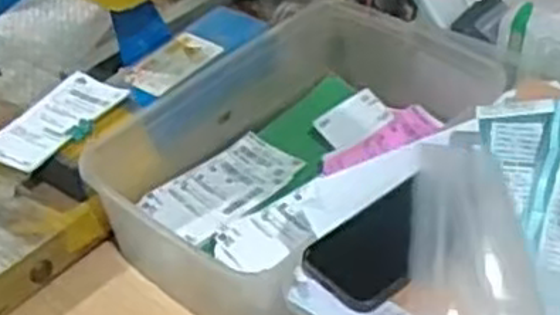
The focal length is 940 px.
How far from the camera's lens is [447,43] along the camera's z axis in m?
0.941

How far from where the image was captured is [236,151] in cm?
94.1

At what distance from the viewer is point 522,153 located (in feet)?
2.389

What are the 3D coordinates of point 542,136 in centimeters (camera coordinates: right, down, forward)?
(20.4, -1.6, 72.9)

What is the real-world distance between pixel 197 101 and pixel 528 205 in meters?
0.343

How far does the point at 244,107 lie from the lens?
95.4cm

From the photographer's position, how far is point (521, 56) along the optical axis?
0.890 m

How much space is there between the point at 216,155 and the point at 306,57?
0.473 ft

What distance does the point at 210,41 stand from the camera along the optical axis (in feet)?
3.224

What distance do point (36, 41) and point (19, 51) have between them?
22mm

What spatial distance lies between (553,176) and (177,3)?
543mm

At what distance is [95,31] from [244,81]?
0.749 ft

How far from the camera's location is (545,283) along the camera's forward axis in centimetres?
61.7

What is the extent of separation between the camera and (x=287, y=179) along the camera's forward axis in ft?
2.980

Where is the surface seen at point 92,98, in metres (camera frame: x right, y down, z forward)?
(-0.179, -0.056, 0.898)

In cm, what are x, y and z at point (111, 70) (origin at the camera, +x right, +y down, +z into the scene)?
(-16.9, -8.8, 94.3)

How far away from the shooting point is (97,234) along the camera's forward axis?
86.9cm

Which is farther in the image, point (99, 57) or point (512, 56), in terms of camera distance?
point (99, 57)

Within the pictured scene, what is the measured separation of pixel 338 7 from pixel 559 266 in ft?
1.376
